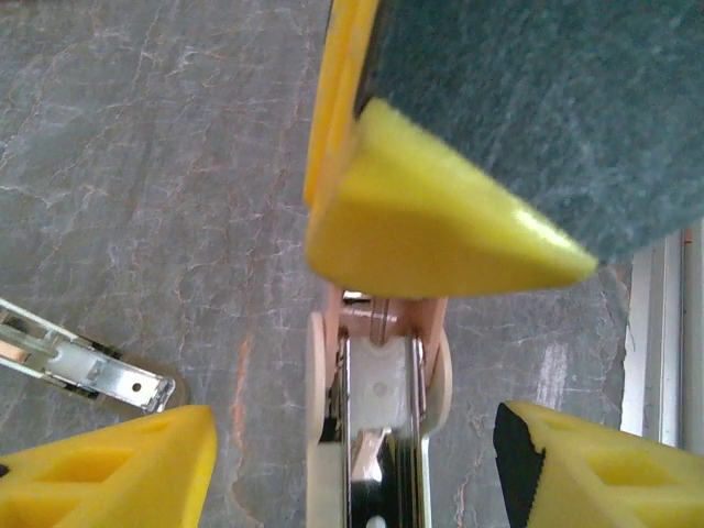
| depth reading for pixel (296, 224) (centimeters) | 25.9 |
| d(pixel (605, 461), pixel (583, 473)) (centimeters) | 1.2 |
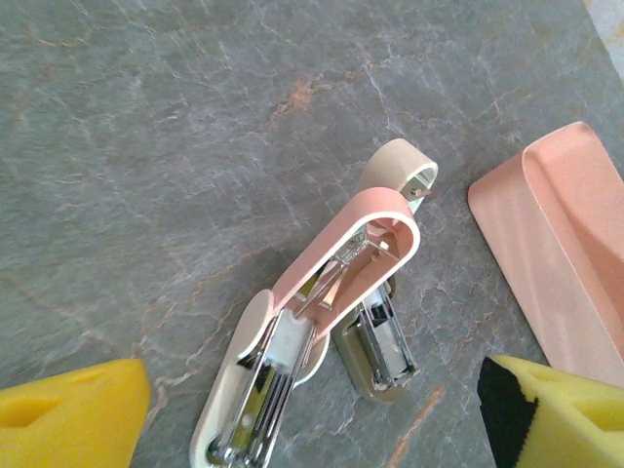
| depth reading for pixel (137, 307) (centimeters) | 13.3 |
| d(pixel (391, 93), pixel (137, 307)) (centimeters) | 19.7 |
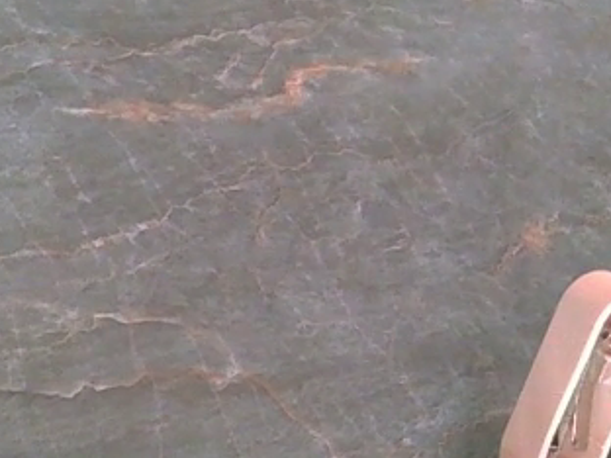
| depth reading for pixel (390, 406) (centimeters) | 22.6 |
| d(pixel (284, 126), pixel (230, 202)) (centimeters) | 5.2 |
